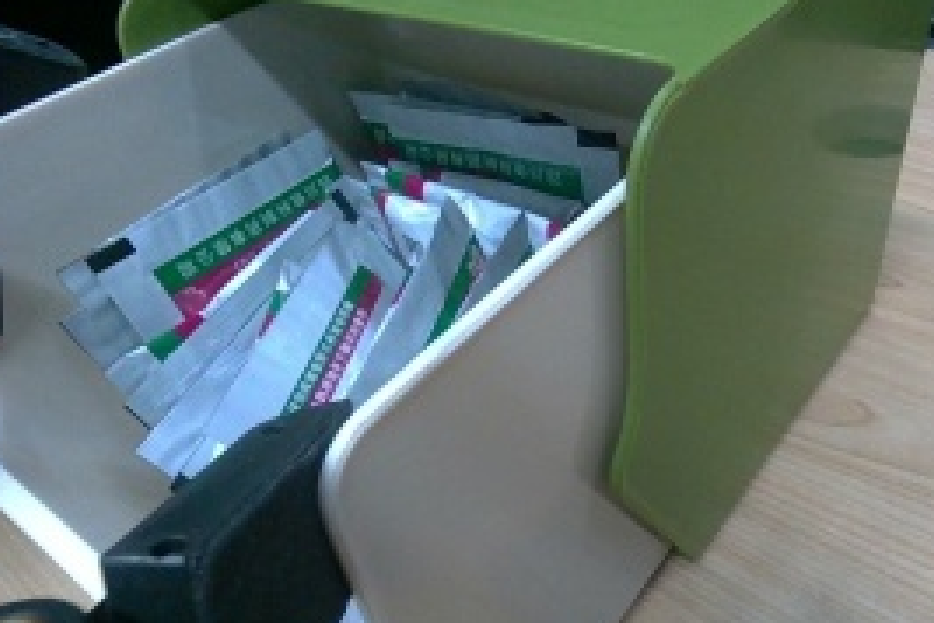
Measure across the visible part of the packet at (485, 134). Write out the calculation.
True span ≈ 1.7 cm
Opposite edges: (477, 174), (491, 109)
Apparent span = √((491 - 477)² + (174 - 109)²) = 66 px
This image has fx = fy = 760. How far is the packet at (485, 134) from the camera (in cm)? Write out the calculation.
Distance from the camera = focal length · true span / apparent span = 760 · 1.7 / 66 = 19.6 cm
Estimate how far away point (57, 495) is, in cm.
16.3
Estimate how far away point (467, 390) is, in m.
0.087
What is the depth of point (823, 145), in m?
0.160
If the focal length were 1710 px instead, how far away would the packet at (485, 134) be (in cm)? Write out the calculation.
Distance from the camera = focal length · true span / apparent span = 1710 · 1.7 / 66 = 44.0 cm
